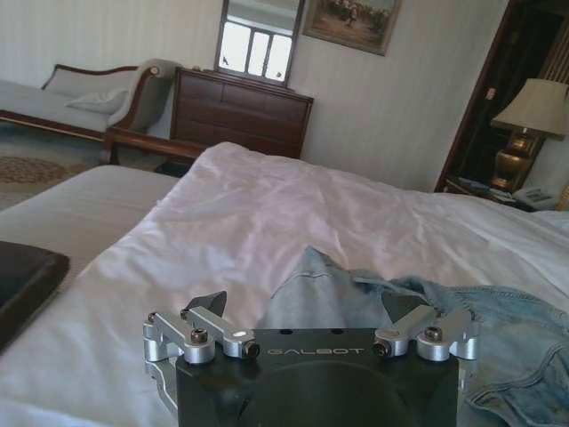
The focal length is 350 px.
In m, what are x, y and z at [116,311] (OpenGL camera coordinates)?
(-0.218, -0.121, -0.447)

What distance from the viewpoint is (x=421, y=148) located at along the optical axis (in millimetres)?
3681

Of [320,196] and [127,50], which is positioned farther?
[127,50]

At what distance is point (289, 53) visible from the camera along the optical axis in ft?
10.732

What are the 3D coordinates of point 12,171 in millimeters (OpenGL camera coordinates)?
(-1852, 315, -2349)

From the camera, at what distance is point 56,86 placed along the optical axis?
3210mm

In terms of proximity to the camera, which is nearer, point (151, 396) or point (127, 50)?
point (151, 396)

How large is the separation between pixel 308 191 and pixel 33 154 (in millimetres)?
2609

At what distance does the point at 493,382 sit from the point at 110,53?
12.457 feet

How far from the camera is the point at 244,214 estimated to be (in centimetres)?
89.4

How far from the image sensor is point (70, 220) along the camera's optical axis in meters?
1.015

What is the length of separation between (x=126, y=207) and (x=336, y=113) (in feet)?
9.076

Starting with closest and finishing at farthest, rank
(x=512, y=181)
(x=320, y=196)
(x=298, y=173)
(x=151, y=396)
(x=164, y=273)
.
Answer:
(x=151, y=396), (x=164, y=273), (x=320, y=196), (x=298, y=173), (x=512, y=181)

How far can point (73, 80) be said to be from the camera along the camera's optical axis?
3.199m

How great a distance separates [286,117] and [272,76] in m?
0.589

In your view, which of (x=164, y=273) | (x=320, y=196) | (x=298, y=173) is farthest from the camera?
(x=298, y=173)

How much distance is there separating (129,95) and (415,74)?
8.603 ft

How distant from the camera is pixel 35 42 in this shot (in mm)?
3184

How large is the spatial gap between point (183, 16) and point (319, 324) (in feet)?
11.565

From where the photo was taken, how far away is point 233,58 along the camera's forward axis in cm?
326.6

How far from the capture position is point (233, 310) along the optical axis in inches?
21.08

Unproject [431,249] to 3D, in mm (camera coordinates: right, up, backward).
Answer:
(413, -90, -989)

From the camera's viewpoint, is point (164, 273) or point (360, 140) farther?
point (360, 140)
